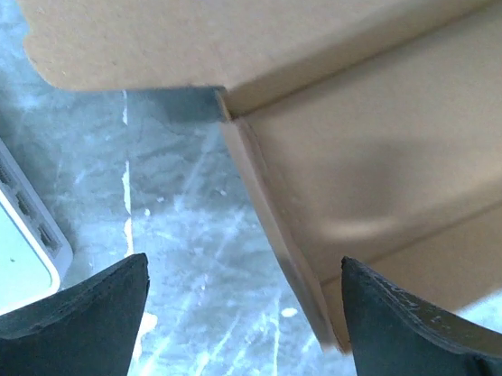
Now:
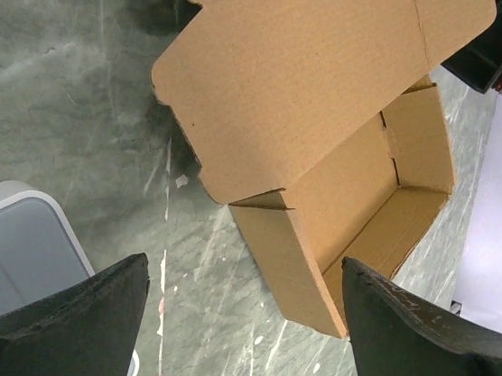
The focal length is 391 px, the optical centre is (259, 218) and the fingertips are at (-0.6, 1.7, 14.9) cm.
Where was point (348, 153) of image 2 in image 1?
[492, 64]
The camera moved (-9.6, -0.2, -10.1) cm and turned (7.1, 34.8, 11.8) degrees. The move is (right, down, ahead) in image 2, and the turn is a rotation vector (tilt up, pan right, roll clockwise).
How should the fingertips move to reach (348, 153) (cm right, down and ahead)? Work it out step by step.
In image 1: (492, 64)
Lens distortion: small
With the camera's turn undone = (492, 64) rotated by (-7.1, -34.8, -11.8) degrees = (204, 119)
Parallax in x = 204 - 348 = -144 px
Pixels from centre = 204 - 259 = -55 px
Depth = (focal length * move right - pixels from centre * move ahead) / parallax = (391 * (-9.6) - (-55) * (-10.1)) / (-144) = (-3753.6 - 555.5) / (-144) = -4309.1 / (-144) = 29.9 cm
Right of the camera = (x - centre x) * depth / focal length = (348 - 259) * 29.9 / 391 = 6.8 cm
Down from the camera = (y - centre y) * depth / focal length = (153 - 218) * 29.9 / 391 = -5.0 cm
Offset = (right, down, depth) - fingertips = (6.8, -5.0, 29.9) - (-0.6, 1.7, 14.9) = (7.4, -6.7, 15.0) cm
Would closing now pinch that exact spot? no
